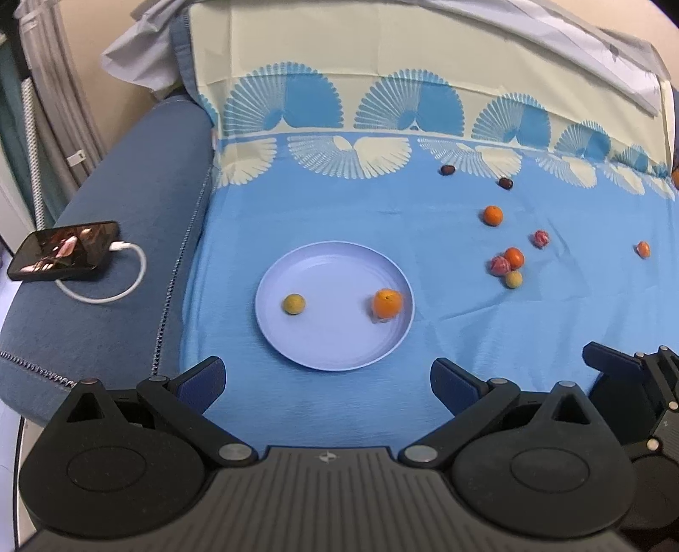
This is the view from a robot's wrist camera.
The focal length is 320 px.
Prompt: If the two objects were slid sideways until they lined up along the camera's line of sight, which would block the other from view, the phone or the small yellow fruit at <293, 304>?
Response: the phone

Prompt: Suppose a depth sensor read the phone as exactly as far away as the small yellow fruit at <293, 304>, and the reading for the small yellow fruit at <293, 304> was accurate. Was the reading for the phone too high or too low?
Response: too high

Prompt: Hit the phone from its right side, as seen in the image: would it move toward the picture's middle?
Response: no

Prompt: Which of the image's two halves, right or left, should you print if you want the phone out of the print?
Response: right

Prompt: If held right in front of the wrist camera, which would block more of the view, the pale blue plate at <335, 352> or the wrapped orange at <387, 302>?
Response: the pale blue plate

